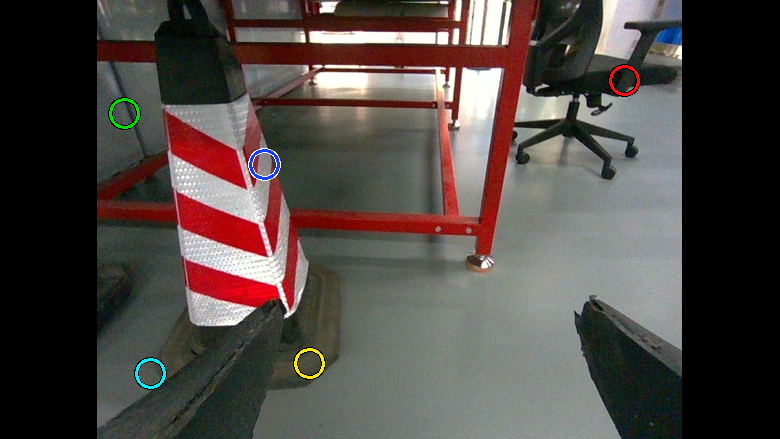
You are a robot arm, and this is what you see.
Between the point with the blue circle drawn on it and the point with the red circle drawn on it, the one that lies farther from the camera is the point with the red circle drawn on it.
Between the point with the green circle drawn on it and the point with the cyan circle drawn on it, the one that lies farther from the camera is the point with the green circle drawn on it.
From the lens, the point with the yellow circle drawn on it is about 74.3 cm away.
